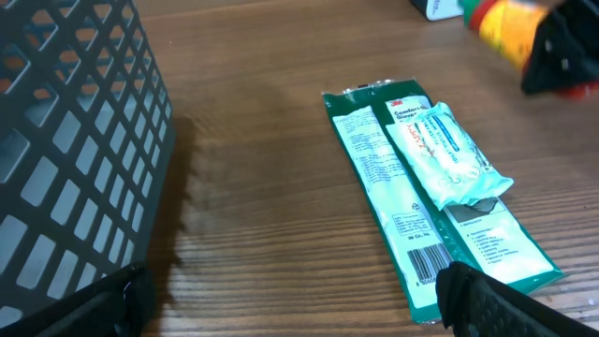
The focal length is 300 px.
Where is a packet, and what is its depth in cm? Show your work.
Position in the image: (459, 176)
Endpoints: (416, 172), (463, 130)
Size in the image = sqrt((463 - 416)^2 + (172 - 130)^2) = 63 px
True size: about 6.6 cm
Distance from the camera = focal length * true size / size in the image = 300 * 6.6 / 63 = 31.4 cm
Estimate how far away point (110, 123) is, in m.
0.230
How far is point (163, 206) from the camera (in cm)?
34.4
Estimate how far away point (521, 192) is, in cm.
32.2
